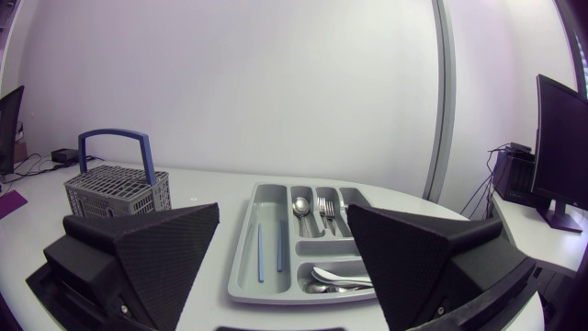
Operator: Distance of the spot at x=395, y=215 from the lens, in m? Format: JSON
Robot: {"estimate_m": 0.066}
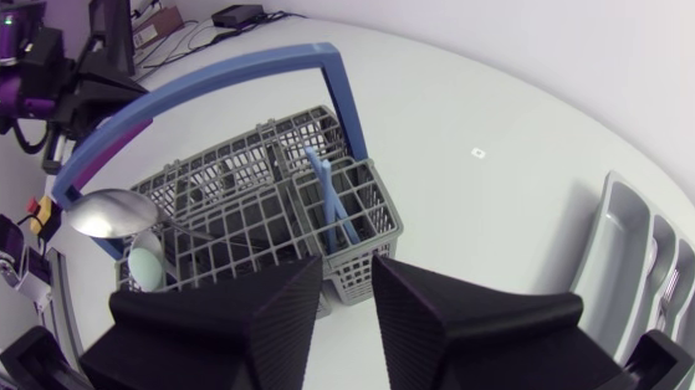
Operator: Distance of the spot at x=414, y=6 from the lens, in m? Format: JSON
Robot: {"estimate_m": 0.528}
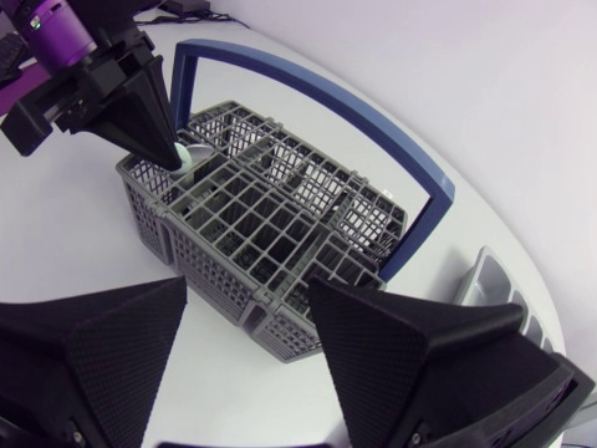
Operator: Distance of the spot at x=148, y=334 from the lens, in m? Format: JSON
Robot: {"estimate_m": 0.071}
